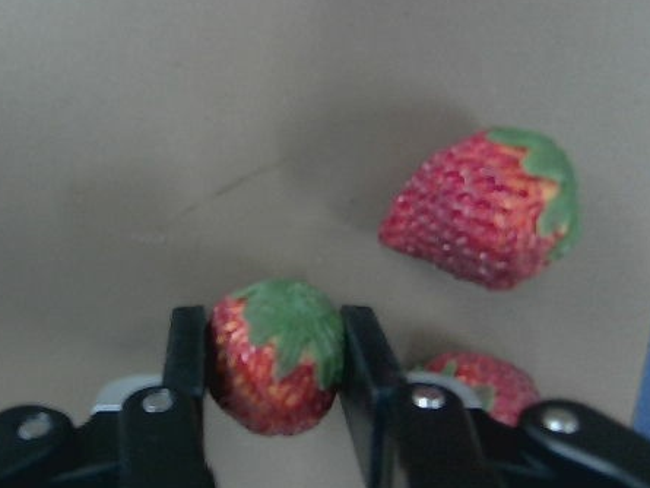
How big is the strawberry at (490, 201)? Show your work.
Real size ≈ 3.1 cm
Opposite edges: (418, 169), (574, 239)
Apparent size = √((574 − 418)² + (239 − 169)²) = 171 px
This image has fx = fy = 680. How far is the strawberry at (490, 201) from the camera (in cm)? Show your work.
Distance from the camera = focal length × real size ÷ apparent size = 680 × 3.1 ÷ 171 = 12.3 cm
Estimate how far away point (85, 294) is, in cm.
15.3
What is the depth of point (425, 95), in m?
0.143
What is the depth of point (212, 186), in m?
0.146
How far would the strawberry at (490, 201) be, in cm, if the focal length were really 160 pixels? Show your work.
Distance from the camera = focal length × real size ÷ apparent size = 160 × 3.1 ÷ 171 = 2.9 cm
